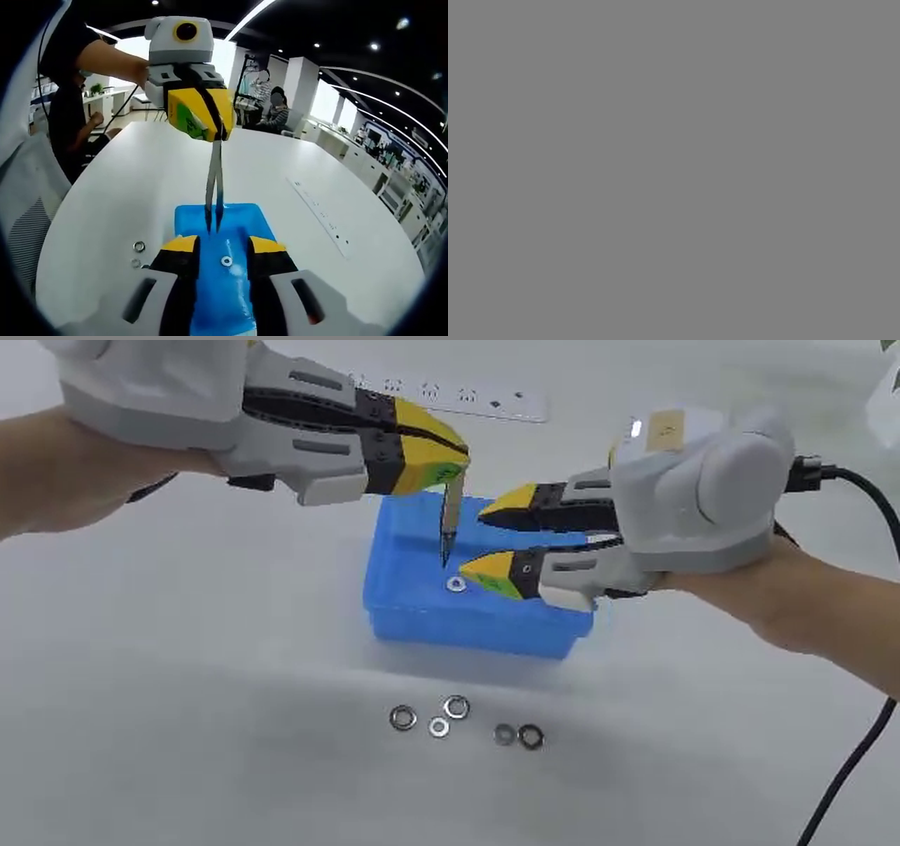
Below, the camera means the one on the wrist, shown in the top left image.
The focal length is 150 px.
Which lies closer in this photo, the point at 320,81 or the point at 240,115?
the point at 240,115

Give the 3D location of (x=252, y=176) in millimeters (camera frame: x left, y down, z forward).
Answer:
(-70, 15, 384)

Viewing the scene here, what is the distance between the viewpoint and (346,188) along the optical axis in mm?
447

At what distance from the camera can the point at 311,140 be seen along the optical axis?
269.8cm

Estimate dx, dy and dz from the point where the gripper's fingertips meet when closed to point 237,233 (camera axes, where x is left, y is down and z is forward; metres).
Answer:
(-0.017, 0.040, 0.100)

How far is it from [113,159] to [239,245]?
0.380 meters

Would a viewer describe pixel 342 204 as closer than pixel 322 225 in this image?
No

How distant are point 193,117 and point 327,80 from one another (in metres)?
5.962

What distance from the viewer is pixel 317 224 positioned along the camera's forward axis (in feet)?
0.879

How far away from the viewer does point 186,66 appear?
135 millimetres

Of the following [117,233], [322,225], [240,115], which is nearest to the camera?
[117,233]

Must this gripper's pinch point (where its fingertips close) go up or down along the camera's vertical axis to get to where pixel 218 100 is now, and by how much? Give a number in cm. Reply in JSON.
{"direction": "up", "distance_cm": 11.2}

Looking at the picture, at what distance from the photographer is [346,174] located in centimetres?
58.4

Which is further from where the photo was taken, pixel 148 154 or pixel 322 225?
pixel 148 154

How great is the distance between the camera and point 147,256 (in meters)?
0.158

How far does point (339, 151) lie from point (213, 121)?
3.535 meters

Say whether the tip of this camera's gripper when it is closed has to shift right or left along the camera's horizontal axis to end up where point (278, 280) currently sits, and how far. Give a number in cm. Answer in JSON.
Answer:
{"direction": "right", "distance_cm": 2.2}

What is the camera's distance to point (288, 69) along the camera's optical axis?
3373mm

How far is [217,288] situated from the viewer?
5.56 inches

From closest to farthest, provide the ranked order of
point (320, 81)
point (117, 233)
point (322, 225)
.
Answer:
point (117, 233) → point (322, 225) → point (320, 81)

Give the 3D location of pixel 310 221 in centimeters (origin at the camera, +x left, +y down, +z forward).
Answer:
(-19.0, 11.2, 27.3)

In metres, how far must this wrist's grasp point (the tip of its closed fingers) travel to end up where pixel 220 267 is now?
0.082

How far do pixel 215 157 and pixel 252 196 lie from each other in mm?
243

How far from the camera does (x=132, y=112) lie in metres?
3.577

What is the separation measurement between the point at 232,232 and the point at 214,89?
0.669ft

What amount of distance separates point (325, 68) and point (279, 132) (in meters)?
3.481

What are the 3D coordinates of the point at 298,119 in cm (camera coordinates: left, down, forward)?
(-116.0, -81.2, 202.0)
